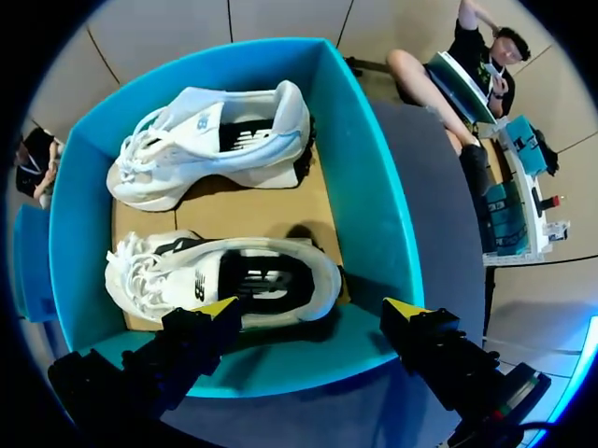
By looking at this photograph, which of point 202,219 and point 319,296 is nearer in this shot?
point 319,296

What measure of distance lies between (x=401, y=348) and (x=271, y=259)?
11.0 centimetres

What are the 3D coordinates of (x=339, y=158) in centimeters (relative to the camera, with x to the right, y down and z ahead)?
(2.9, -7.4, 19.2)

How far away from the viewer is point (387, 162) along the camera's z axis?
0.396ft

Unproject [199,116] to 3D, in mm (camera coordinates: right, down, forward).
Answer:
(-110, -112, 147)

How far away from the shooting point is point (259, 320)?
0.444 feet

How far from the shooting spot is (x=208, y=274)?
0.120 meters

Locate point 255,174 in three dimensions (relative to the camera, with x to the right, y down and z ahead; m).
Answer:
(-0.061, -0.061, 0.202)

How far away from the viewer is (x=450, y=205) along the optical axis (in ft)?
0.967

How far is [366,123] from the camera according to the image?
128 mm

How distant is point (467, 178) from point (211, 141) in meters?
0.842

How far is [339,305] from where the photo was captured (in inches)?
9.15

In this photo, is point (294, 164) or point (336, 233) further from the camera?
point (336, 233)

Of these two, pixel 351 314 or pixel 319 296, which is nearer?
pixel 319 296

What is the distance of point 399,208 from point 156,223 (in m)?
0.287

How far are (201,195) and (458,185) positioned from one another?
0.449m

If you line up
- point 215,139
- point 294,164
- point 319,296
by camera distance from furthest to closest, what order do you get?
1. point 294,164
2. point 215,139
3. point 319,296

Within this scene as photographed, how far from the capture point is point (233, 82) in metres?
0.172

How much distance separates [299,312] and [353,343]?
49mm

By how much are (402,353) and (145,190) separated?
27.4 cm

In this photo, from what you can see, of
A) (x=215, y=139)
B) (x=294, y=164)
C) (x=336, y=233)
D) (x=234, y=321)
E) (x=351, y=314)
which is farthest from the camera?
(x=336, y=233)

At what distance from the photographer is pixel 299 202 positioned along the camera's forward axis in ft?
0.810

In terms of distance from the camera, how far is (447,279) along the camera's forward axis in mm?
271
